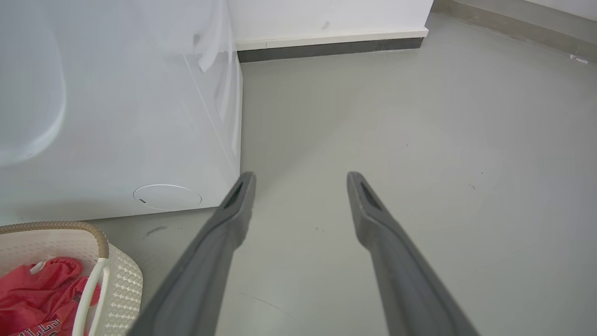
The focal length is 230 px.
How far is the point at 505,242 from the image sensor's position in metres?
0.448

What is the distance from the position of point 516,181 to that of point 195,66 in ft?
2.335

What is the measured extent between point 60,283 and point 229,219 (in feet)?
1.630

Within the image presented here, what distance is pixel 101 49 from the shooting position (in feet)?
0.643

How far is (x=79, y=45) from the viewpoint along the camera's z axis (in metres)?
0.190

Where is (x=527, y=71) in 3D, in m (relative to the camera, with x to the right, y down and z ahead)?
(0.825, -0.334, 0.781)

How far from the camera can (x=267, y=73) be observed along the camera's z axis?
80.6 centimetres

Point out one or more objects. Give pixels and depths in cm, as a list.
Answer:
- white wall (327, 16): 75.5 cm
- dark skirting strip (336, 47): 84.3 cm

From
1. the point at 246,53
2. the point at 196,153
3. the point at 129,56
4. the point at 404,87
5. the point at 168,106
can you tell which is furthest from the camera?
the point at 246,53

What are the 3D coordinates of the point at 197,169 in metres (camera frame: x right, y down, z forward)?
(-0.156, 0.007, 0.361)

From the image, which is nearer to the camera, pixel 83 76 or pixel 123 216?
pixel 83 76

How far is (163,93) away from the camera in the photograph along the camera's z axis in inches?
9.52

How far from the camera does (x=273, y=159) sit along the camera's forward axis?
1.918ft

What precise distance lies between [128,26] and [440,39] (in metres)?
1.108

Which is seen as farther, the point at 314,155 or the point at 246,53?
the point at 246,53

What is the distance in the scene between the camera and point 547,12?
93.7 centimetres

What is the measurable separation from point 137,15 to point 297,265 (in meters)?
0.421

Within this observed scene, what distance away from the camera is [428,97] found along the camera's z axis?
2.327 ft
